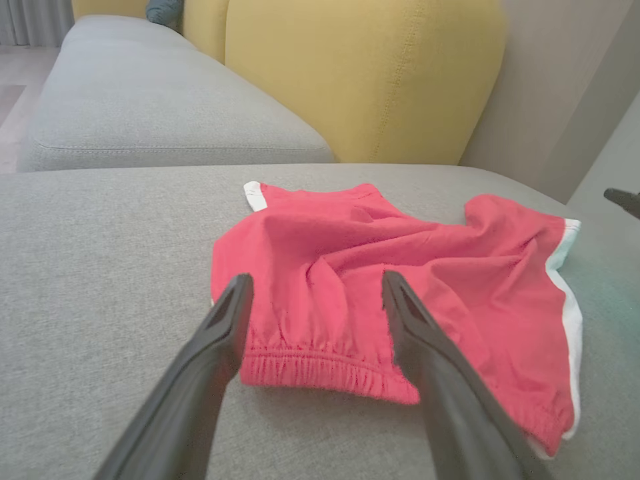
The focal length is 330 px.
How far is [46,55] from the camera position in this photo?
7.863ft

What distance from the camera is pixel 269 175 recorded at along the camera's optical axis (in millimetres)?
407

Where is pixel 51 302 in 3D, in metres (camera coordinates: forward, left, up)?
(0.186, 0.160, -0.037)

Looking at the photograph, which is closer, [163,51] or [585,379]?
[585,379]

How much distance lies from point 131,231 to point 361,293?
185mm

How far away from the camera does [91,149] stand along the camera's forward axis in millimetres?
482

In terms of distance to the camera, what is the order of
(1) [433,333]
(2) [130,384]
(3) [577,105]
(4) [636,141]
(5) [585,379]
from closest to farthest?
1. (1) [433,333]
2. (2) [130,384]
3. (5) [585,379]
4. (3) [577,105]
5. (4) [636,141]

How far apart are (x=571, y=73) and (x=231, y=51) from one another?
3.912ft

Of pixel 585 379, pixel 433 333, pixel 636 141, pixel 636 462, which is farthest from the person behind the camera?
pixel 636 141

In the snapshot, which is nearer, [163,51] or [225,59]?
[163,51]

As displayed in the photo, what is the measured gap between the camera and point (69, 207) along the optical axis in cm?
26.9

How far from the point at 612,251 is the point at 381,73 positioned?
48.3 cm

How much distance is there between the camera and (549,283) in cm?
28.6

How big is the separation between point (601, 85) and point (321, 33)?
59.7 centimetres

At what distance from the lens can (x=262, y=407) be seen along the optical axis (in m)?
0.165

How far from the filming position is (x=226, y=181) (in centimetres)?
37.0

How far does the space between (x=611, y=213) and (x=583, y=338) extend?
72.0 centimetres

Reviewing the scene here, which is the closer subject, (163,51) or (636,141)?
(636,141)

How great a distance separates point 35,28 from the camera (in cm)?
260.0

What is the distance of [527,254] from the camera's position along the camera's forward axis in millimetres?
292

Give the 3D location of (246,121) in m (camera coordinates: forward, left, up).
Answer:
(0.650, 0.146, 0.235)

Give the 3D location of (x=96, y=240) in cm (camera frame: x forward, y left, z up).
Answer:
(23.8, 16.7, 0.0)

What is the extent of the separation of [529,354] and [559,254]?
0.184 m
